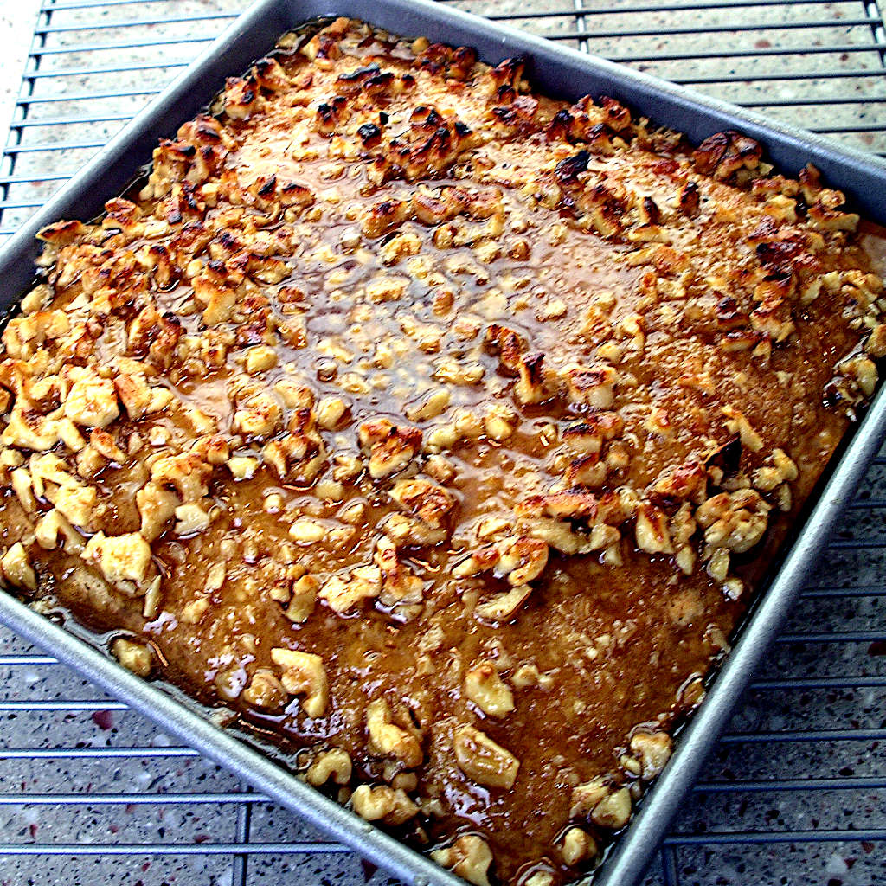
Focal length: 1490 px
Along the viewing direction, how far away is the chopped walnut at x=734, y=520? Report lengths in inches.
Maybe 17.8 inches.
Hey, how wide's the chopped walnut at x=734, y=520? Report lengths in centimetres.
Close to 2.1 centimetres.
